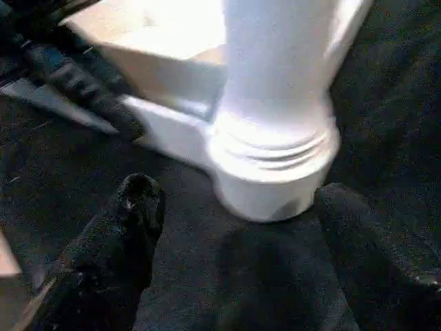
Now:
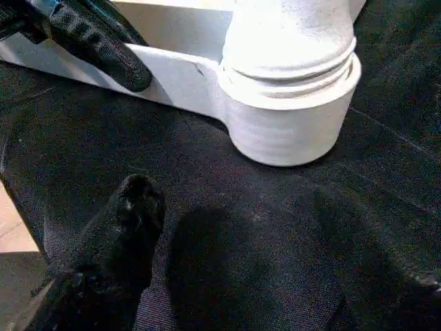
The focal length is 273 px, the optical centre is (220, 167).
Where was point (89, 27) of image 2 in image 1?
[89, 81]
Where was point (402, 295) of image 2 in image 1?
on the gripper
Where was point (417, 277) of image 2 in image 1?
on the gripper
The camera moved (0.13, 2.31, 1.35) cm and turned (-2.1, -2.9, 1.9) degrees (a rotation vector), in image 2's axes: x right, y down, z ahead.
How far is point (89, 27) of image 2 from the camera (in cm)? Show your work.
Match in image 1: (89, 81)
Lens distortion: small
Corrected for the turn = (89, 81) rotated by (2.1, 2.9, -1.9) degrees = (101, 76)
Parallax in y = 76 - 27 = 49 px
Pixels from centre = 76 - 167 = -91 px
Depth = (focal length * move down - pixels from centre * move ahead) / parallax = (273 * 2.31 - (-91) * 1.35) / 49 = (630.63 - (-122.85)) / 49 = 753.48 / 49 = 15.4 cm
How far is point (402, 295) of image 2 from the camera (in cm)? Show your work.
Match in image 1: it moves with the camera, so can't triangulate
Depth ≈ 6.7 cm
